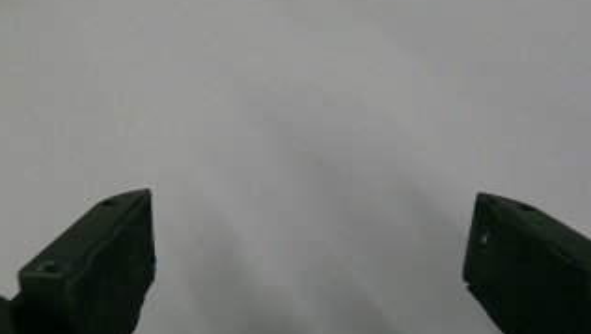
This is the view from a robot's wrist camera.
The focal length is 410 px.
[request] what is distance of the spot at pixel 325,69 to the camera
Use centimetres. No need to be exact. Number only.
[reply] 19
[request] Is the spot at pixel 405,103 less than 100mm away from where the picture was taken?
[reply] No.
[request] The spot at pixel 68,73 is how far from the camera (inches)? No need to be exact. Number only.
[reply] 7
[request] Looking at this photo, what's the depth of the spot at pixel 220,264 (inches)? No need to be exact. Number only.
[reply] 6
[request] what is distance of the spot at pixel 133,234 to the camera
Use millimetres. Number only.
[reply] 82
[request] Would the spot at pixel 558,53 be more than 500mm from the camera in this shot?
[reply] No.
